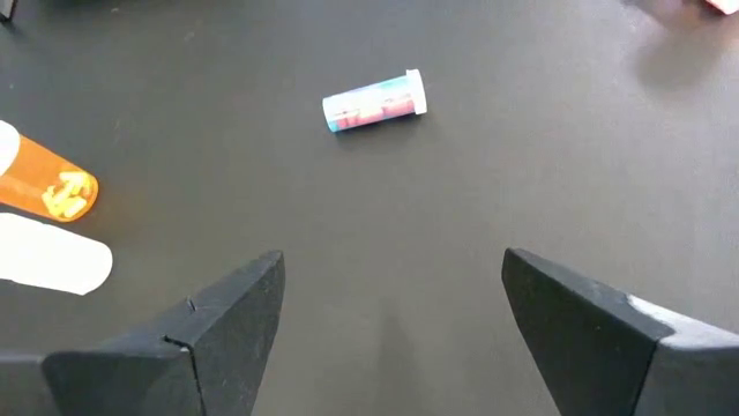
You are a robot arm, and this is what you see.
Horizontal position check: is the orange bottle at pixel (x=47, y=186) right or left of the white cap at pixel (x=413, y=74) in the image?
(A) right
(B) left

(B)

Which way, up or down in the image, would the orange bottle at pixel (x=47, y=186) have to slide to end up at the white cap at pixel (x=413, y=74)?
(A) down
(B) up

(B)

Picture the gripper moving 76 millimetres forward the way it points: would its fingertips end up past the white cap at pixel (x=413, y=74)?
(A) No
(B) Yes

(A)

